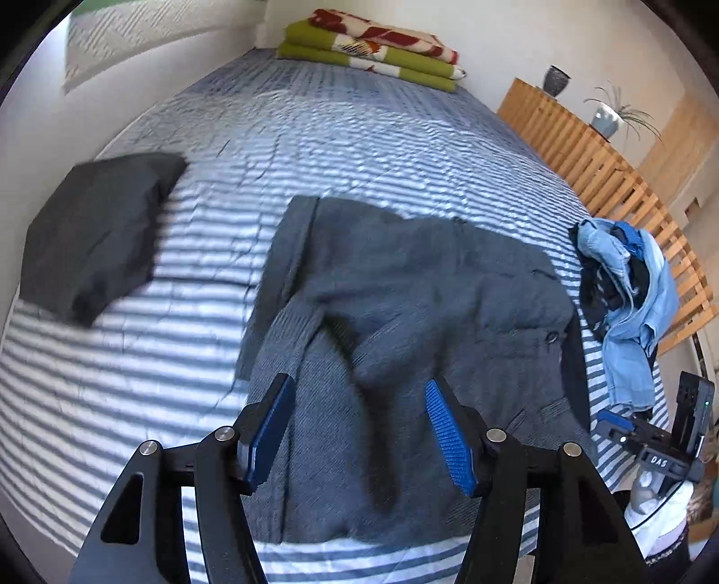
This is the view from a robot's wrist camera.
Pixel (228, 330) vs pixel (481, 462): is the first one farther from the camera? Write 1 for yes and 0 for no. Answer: 1
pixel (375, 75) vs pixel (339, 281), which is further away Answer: pixel (375, 75)
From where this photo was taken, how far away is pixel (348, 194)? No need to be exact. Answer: 15 inches
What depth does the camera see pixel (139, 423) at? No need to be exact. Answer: 7 inches
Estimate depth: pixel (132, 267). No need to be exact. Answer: 9 inches
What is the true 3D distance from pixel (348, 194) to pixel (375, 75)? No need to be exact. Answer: 42 inches
